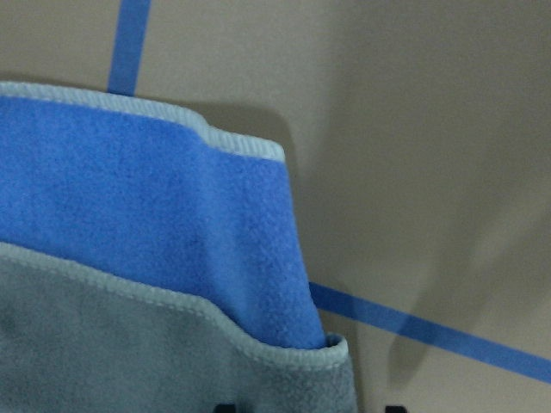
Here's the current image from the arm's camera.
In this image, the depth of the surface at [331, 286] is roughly 6.2in.
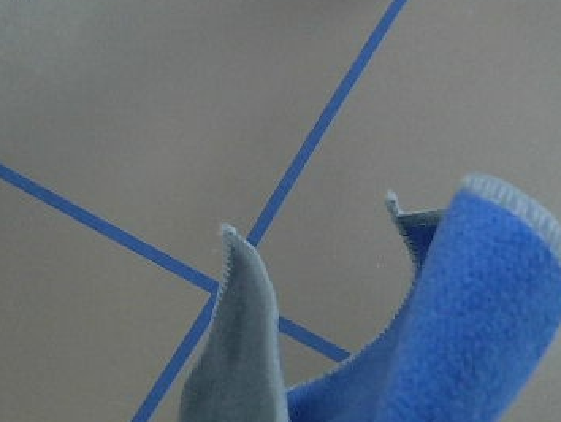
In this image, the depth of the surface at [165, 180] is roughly 23.0in.
